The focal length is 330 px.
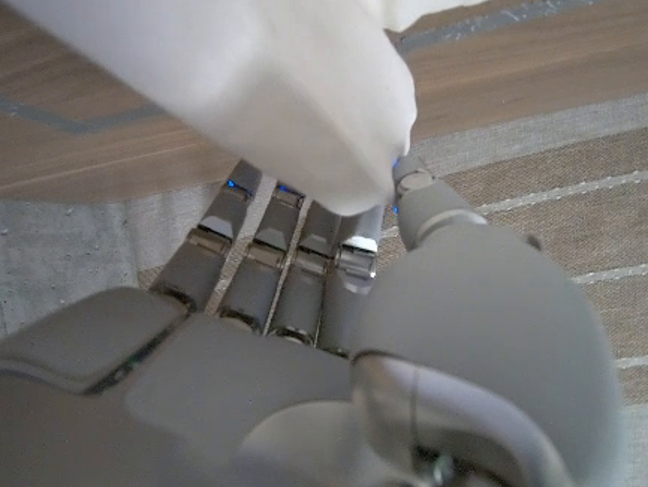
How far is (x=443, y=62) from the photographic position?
0.774 ft

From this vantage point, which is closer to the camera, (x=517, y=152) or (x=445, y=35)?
(x=445, y=35)

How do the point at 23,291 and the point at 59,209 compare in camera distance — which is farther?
the point at 59,209

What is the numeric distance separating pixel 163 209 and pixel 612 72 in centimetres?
57.3

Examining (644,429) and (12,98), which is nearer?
(12,98)

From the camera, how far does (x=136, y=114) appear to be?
0.774ft

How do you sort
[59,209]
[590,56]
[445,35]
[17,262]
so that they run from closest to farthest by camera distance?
[445,35], [590,56], [17,262], [59,209]

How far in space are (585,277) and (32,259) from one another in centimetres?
69.9

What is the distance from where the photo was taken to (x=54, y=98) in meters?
0.199

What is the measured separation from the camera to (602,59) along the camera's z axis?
0.279 metres

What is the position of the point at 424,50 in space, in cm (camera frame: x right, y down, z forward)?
(6.4, -11.3, 21.4)

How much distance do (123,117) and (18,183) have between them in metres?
0.198

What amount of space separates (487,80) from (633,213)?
0.297m

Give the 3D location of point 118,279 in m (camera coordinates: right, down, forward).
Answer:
(-0.327, 0.054, 0.537)

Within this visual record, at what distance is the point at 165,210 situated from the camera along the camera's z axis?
1.725ft

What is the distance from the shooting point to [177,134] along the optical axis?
0.932 ft

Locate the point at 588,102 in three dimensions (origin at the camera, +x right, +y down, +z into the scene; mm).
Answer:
(321, -157, 403)

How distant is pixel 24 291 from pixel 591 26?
59.5 cm

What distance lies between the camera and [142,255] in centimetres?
53.8

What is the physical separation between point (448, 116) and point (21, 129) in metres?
0.367

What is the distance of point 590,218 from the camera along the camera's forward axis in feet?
1.376

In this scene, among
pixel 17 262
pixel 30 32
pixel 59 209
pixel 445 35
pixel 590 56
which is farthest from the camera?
pixel 59 209

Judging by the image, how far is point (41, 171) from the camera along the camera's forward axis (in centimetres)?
31.8
